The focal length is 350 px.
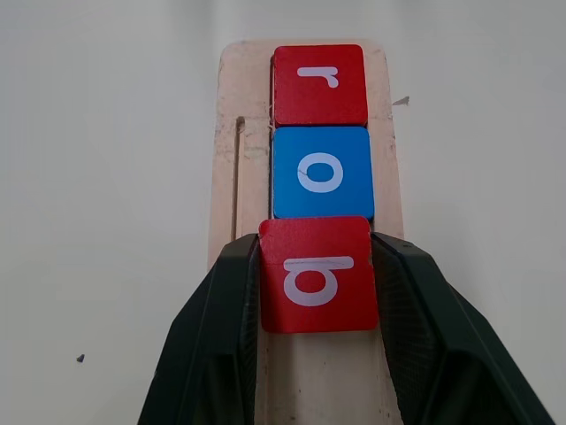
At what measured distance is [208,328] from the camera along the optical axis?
0.063 meters

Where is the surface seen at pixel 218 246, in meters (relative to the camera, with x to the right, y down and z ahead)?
(-0.020, 0.011, 0.112)

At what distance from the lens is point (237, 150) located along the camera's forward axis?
122mm

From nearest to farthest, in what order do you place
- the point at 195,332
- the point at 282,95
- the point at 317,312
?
1. the point at 195,332
2. the point at 317,312
3. the point at 282,95

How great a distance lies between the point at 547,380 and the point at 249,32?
156mm

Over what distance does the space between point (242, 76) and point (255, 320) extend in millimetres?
90

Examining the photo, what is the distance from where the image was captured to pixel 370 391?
3.92 inches

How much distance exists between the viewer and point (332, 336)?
0.337ft

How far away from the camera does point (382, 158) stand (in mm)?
119

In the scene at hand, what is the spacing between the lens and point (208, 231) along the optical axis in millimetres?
117

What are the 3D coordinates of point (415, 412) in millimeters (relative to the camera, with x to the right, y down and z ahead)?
(28, 41, 71)

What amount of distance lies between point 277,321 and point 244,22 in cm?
11.4

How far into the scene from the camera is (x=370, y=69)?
129 millimetres

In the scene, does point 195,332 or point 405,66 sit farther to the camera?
point 405,66

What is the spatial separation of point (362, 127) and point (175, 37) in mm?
82

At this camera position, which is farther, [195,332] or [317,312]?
[317,312]

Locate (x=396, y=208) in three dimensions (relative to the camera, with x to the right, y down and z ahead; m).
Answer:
(0.039, -0.001, 0.116)

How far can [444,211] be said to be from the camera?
118mm

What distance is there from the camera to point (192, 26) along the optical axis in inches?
5.39

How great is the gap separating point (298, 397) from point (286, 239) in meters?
0.046

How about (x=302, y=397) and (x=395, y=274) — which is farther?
(x=302, y=397)

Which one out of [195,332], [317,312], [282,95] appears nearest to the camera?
[195,332]
